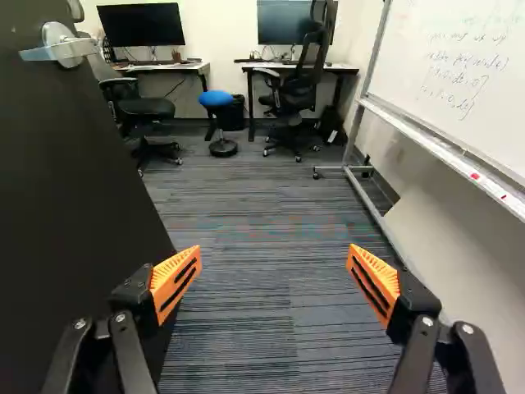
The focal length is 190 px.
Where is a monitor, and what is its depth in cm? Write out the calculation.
Pixel: (132, 25)
Endpoints: (102, 25), (180, 23)
Size in pixels = √((180 − 102)² + (25 − 23)²) = 78 px
Physical size ≈ 79.4 cm
Depth = focal length × physical size / size in pixels = 190 × 79.4 / 78 = 193.4 cm
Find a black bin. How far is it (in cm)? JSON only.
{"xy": [230, 121], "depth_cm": 259.6}
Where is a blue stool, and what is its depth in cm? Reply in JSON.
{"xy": [216, 102], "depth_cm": 175.0}
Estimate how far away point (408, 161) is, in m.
1.36
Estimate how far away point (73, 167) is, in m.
0.39
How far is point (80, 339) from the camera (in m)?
0.09
